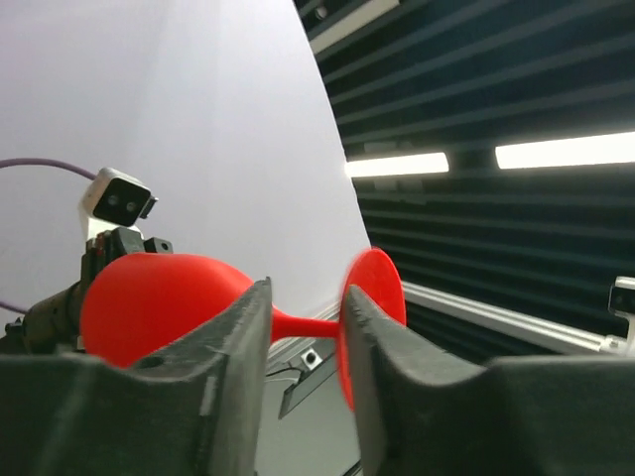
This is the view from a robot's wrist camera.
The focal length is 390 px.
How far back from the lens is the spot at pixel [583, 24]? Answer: Approx. 1.37 meters
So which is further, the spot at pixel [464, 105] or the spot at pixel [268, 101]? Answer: The spot at pixel [464, 105]
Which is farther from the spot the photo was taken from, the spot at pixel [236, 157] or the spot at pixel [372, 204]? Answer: The spot at pixel [372, 204]
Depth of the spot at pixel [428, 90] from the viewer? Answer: Approx. 2.04 meters
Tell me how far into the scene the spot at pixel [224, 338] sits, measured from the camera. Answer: Approx. 0.10 meters
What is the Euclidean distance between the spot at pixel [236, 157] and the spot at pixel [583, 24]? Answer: Approx. 1.39 meters
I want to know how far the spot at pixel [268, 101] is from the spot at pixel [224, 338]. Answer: Approx. 0.82 meters
